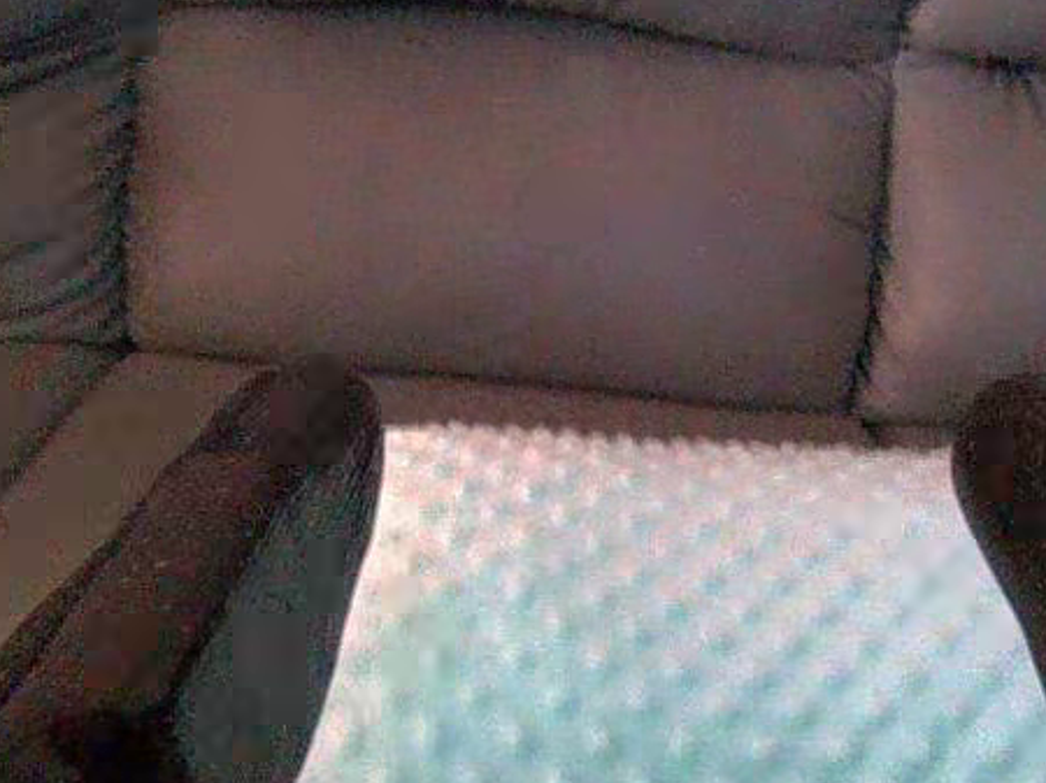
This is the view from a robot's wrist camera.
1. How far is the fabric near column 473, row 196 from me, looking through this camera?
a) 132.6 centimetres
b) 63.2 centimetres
b)
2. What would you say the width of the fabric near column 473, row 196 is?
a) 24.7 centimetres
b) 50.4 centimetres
a)
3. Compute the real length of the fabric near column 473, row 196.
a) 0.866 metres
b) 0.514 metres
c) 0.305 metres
b)
